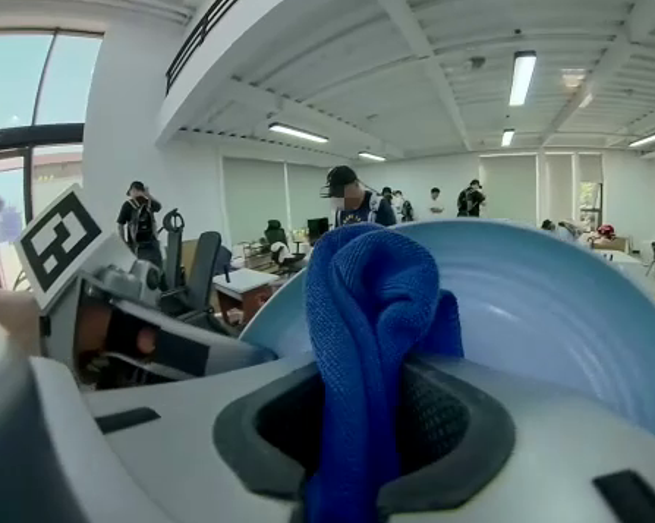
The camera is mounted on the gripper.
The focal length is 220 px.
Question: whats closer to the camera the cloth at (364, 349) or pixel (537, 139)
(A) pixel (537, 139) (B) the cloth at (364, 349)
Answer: B

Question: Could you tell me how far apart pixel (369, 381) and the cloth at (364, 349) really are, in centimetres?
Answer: 1.4 centimetres

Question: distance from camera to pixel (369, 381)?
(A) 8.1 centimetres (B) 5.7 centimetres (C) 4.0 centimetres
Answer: A

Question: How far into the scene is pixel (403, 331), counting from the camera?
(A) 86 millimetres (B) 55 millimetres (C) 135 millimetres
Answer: A

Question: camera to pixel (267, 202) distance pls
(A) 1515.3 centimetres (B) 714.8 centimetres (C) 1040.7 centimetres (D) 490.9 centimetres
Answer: D

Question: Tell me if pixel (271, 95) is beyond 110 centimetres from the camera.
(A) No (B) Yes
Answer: B

